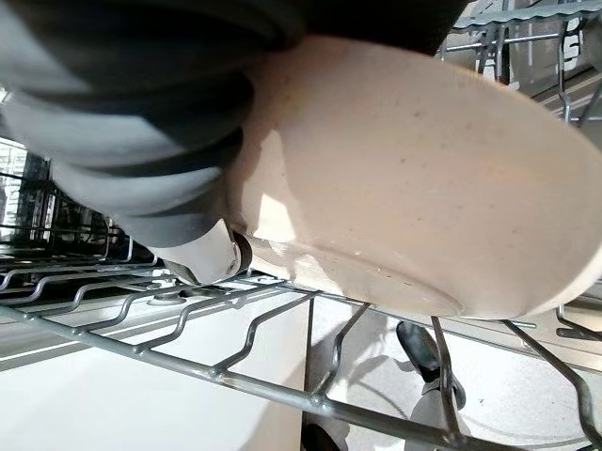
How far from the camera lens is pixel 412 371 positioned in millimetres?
739

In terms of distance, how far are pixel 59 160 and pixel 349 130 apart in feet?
0.230

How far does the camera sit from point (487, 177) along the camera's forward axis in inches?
3.46

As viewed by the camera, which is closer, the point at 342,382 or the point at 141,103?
the point at 141,103

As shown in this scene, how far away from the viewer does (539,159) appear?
70 mm

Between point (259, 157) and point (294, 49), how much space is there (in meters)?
0.032

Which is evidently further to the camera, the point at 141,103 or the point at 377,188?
the point at 377,188

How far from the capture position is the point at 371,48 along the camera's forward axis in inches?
2.54

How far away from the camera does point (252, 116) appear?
0.082 m

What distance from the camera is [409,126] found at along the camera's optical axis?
7.7cm

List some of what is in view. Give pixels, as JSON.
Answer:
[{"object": "plate", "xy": [414, 188]}]

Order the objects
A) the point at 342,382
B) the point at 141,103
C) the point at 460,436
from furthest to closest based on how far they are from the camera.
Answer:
the point at 342,382
the point at 460,436
the point at 141,103

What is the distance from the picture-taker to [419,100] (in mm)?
69

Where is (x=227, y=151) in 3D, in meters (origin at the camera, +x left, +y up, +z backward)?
(0.015, 0.023, -0.076)

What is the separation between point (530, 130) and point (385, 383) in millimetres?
811

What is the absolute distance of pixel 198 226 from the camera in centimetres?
9.5

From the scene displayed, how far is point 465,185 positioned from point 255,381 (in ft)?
0.304

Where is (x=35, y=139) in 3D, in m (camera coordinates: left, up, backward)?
(0.053, 0.021, -0.062)
